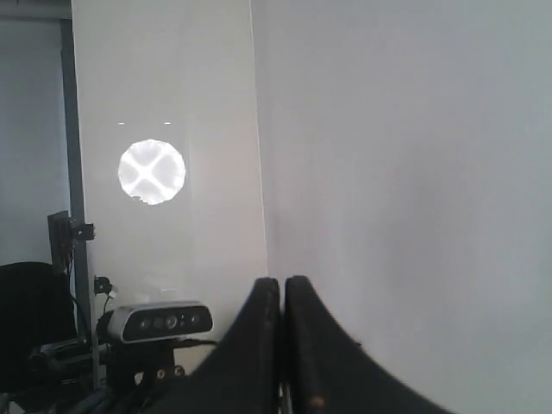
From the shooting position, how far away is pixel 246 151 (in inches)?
84.52

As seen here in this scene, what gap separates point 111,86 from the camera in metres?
1.98

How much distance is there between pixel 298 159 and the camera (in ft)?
5.51

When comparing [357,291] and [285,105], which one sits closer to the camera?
[357,291]

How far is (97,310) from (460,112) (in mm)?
1206

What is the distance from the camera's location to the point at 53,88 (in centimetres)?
373.1

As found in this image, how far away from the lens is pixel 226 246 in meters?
2.15

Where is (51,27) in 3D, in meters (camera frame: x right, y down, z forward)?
(-1.932, -1.405, 3.713)

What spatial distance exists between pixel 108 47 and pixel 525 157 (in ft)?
5.98

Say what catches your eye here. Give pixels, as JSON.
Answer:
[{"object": "stand", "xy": [129, 360]}]

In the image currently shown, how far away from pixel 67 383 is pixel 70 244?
1.748 feet

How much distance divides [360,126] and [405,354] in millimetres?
620

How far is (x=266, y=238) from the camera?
218.5 centimetres

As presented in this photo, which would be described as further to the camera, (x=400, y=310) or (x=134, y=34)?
(x=134, y=34)

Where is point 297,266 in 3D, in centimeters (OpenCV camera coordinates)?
(9.7, 32.3, 177.9)

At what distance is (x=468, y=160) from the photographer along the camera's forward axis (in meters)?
0.84

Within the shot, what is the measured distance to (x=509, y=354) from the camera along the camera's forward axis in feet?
2.56

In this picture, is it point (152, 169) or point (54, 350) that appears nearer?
point (54, 350)
